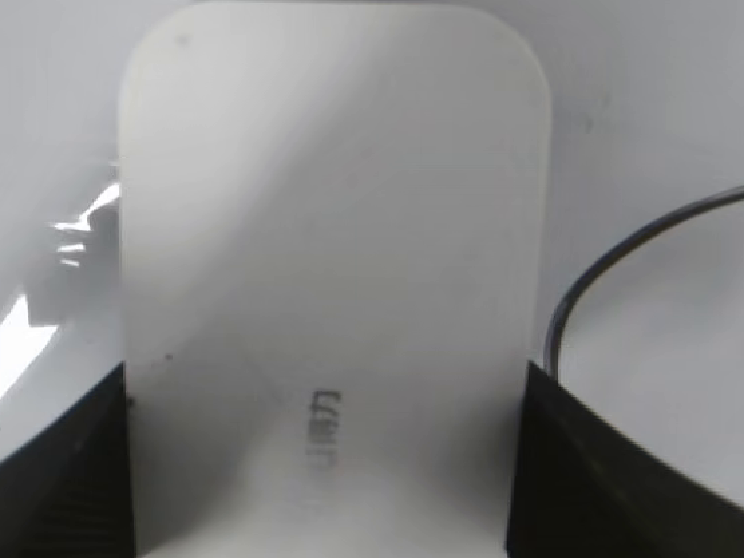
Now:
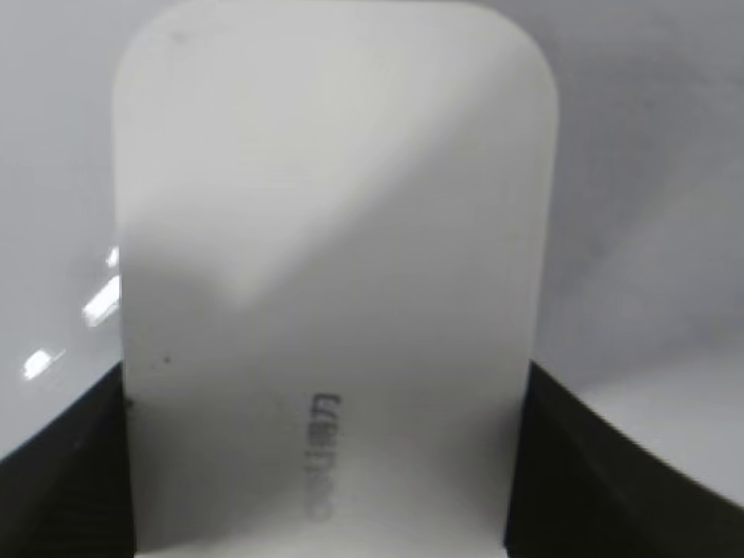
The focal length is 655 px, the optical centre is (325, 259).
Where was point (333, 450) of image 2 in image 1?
moved
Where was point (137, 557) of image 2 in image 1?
moved
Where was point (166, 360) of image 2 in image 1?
moved
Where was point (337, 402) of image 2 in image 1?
moved
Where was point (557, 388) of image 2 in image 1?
on the gripper
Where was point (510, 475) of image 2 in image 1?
on the gripper
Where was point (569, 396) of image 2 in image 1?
on the gripper
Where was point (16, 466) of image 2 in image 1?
on the gripper
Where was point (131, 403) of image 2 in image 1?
on the gripper
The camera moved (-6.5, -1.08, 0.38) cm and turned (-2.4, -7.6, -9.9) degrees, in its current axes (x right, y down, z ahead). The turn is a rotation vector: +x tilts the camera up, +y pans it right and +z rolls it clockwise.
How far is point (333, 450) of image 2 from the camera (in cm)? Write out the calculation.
In image 1: it moved, so can't triangulate
Depth ≈ 10.8 cm
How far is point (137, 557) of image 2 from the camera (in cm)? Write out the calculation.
In image 1: it moved, so can't triangulate
Depth ≈ 10.8 cm
